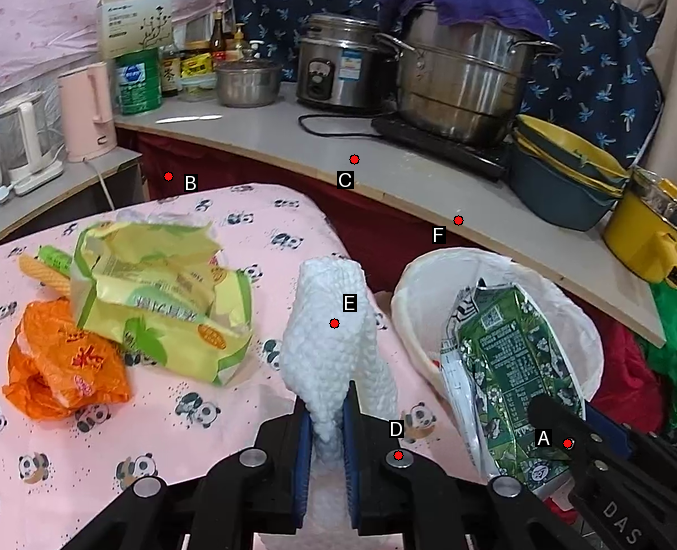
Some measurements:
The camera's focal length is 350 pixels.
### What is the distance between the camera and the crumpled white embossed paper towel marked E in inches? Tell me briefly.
4.7 inches or so.

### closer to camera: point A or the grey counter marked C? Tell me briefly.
Point A is closer.

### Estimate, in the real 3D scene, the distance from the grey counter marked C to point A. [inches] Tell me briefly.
About 21.1 inches apart.

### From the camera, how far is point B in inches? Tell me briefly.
Its depth is about 32.4 inches.

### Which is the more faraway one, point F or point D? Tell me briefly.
Point F is farther.

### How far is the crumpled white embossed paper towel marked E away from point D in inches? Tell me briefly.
Roughly 2.1 inches.

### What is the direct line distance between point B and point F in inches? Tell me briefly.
I'd say 29.1 inches.

